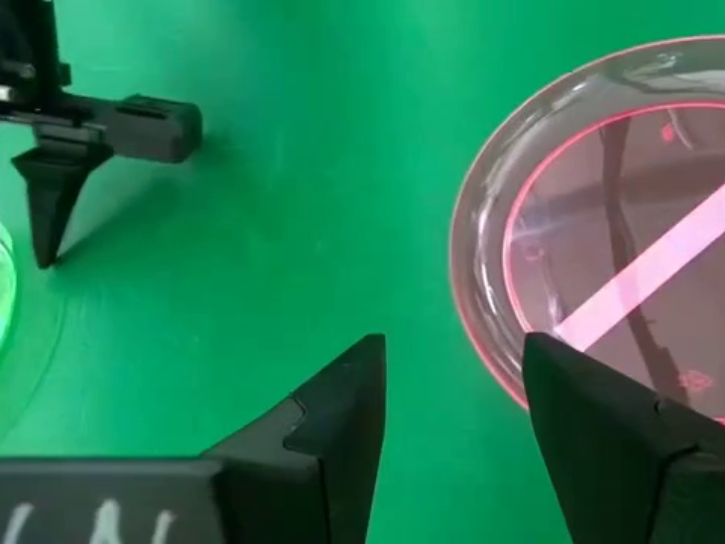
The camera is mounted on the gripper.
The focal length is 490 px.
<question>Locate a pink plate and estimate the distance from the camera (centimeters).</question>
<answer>x=675, y=248, 14.8 centimetres</answer>
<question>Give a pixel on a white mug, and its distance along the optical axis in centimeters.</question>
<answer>white mug not found</answer>
